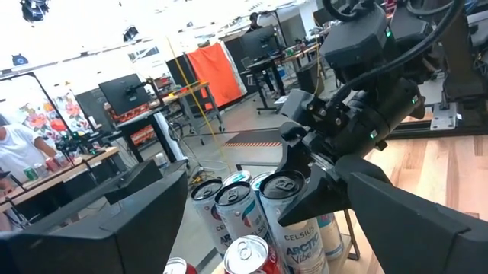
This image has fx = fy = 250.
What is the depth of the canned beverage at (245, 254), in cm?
28.4
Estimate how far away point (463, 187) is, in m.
0.457
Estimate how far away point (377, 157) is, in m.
0.647
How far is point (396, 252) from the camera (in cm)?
7.8
